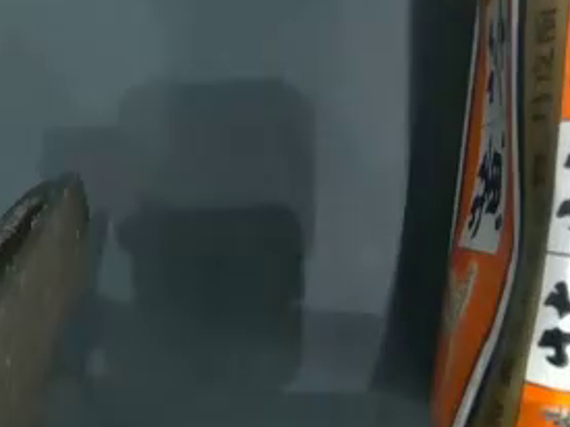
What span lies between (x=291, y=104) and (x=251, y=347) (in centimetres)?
5.9

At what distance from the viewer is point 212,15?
0.166 m

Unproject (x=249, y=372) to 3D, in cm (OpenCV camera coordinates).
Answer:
(-0.9, 3.8, 16.2)

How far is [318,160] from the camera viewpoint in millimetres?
163

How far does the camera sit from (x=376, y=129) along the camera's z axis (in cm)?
16.4

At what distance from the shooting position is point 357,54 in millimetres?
164

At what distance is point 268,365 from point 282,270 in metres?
0.023

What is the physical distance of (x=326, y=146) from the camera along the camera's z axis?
0.536 ft

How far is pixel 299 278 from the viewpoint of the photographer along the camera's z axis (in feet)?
0.534

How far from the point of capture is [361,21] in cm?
16.4

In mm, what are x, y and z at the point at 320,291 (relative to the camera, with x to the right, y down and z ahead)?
(8, 19, 163)

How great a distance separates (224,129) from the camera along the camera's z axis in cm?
16.5

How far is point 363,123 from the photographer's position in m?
0.164

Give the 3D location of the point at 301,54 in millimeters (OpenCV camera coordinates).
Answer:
(4, -38, 164)
